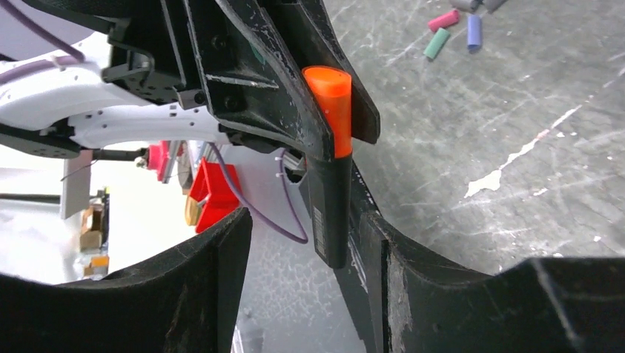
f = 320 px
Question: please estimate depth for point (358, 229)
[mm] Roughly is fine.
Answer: 427 mm.

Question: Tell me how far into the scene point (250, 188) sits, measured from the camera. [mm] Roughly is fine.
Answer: 712 mm.

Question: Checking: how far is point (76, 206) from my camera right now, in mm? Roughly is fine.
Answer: 916 mm.

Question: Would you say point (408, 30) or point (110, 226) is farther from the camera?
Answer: Point (110, 226).

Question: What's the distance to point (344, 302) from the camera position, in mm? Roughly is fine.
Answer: 435 mm.

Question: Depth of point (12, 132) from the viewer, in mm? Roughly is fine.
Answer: 356 mm.

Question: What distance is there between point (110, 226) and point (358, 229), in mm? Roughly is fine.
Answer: 2818 mm.

